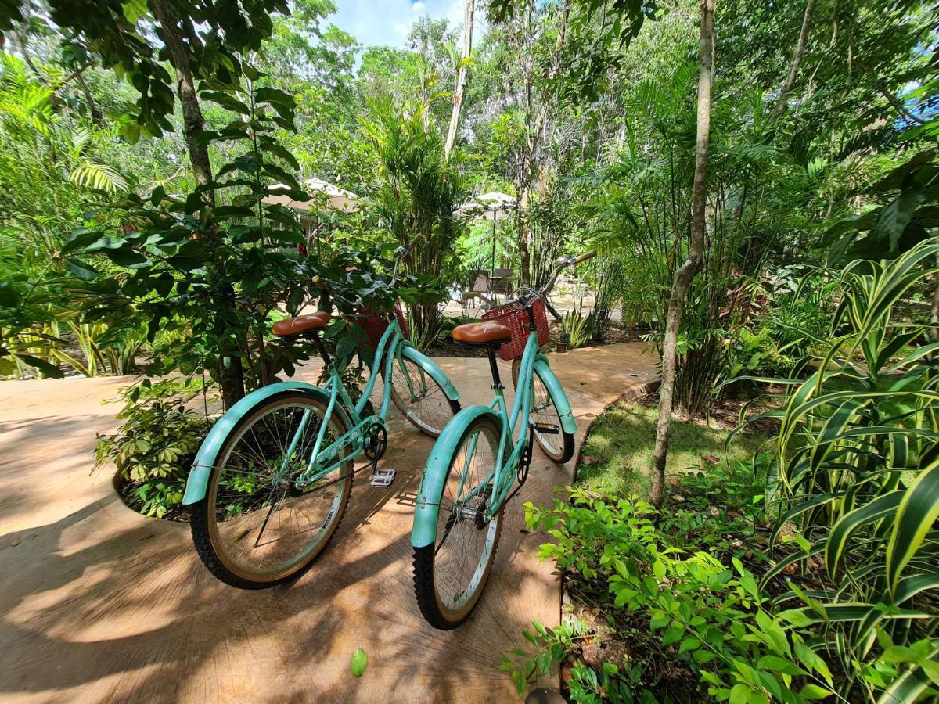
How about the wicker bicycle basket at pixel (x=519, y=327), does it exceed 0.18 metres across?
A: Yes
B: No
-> A: Yes
